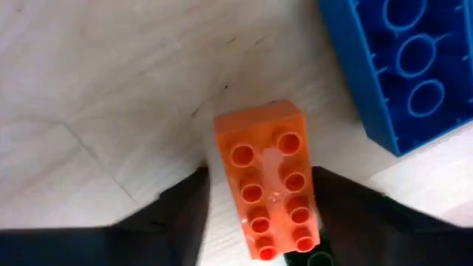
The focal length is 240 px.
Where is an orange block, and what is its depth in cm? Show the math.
Pixel: (261, 137)
Edges: (231, 189), (310, 172)
Span in the image = sqrt((310 - 231)^2 + (189 - 172)^2) = 81 px
True span: about 2.8 cm
Depth = focal length * true span / span in the image = 240 * 2.8 / 81 = 8.3 cm
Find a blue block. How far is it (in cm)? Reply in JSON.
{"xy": [401, 96], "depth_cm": 7.5}
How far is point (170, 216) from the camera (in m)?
0.06
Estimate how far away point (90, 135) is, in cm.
8.4
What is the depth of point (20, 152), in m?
0.08
